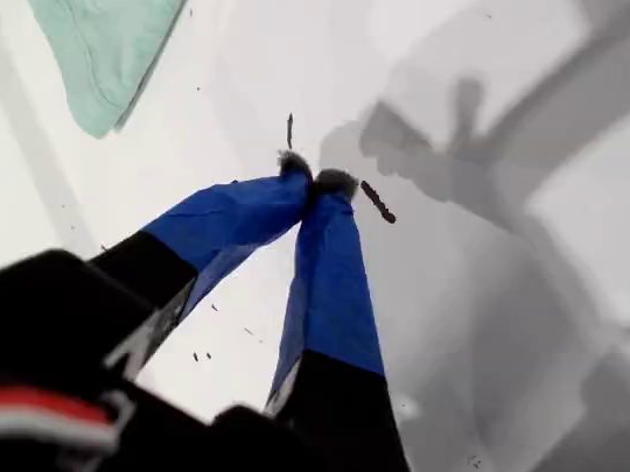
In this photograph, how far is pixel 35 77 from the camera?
29.1 cm

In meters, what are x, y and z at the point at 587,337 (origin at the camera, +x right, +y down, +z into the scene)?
(0.067, 0.025, 0.143)

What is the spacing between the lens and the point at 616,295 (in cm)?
13.7

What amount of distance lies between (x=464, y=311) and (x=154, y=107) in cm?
14.5

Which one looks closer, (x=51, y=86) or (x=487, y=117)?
(x=487, y=117)

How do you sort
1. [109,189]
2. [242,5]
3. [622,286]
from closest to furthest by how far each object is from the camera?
[622,286]
[242,5]
[109,189]

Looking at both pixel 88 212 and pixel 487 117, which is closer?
pixel 487 117

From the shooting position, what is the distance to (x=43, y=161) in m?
0.301

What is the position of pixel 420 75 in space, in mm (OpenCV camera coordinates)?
(28, -43, 154)

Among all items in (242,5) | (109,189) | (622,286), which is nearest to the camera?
(622,286)

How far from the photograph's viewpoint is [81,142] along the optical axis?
0.272 metres

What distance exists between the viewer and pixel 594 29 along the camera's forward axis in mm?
128

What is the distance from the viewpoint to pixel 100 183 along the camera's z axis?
0.878ft

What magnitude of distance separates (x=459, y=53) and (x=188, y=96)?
0.351 ft

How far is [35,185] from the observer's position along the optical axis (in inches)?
12.39

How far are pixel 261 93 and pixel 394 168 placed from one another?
55 millimetres

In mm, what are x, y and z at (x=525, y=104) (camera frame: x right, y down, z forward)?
(50, -32, 140)

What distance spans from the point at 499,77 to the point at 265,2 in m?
0.080

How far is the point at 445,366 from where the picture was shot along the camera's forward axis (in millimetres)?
170

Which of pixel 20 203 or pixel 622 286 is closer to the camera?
pixel 622 286

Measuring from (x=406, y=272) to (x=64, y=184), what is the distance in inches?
7.88

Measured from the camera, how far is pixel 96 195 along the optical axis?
27.3 centimetres
